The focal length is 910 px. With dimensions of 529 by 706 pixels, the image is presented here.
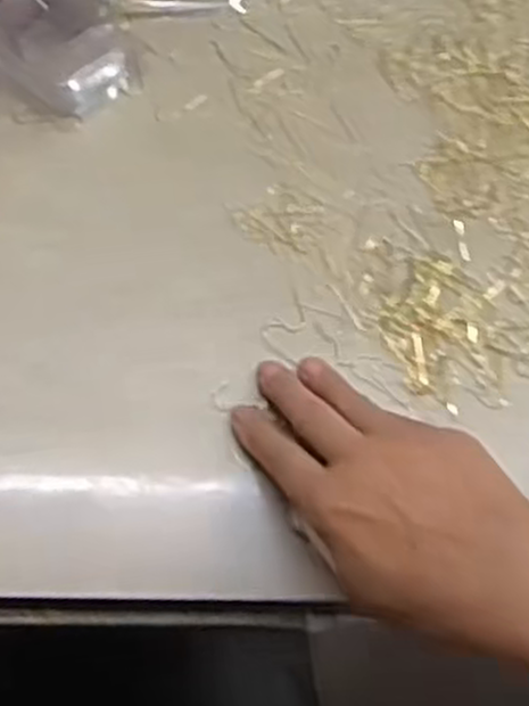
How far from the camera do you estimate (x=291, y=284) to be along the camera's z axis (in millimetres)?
484

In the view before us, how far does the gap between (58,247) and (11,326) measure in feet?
0.176

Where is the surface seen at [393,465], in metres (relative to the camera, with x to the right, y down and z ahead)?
(0.050, 0.044, 0.367)

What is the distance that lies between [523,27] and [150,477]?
37.7 centimetres

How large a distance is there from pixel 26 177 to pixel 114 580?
23.7 cm

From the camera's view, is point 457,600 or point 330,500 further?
point 330,500

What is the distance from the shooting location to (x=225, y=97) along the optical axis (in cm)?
54.5

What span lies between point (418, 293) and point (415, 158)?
0.092 meters

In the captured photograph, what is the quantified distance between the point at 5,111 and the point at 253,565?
306 mm

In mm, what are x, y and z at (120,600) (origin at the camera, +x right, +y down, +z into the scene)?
(-66, 112, 414)

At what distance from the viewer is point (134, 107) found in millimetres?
539

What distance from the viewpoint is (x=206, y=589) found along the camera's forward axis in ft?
1.377

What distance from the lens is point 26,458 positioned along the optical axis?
0.431 m

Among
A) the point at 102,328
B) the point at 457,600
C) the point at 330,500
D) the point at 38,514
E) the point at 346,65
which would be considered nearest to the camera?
the point at 457,600

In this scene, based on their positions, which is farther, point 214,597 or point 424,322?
point 424,322

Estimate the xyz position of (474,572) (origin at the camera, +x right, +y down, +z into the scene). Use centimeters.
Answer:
(7.4, 7.7, 33.3)

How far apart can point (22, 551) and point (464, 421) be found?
0.719 ft

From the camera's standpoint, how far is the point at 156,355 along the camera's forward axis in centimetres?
46.3

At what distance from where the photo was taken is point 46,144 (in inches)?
20.60

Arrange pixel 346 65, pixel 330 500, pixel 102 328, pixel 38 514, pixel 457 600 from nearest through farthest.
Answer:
pixel 457 600, pixel 330 500, pixel 38 514, pixel 102 328, pixel 346 65

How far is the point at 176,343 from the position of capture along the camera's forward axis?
466 millimetres

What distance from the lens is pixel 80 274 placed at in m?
0.485

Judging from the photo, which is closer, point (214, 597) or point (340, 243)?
point (214, 597)
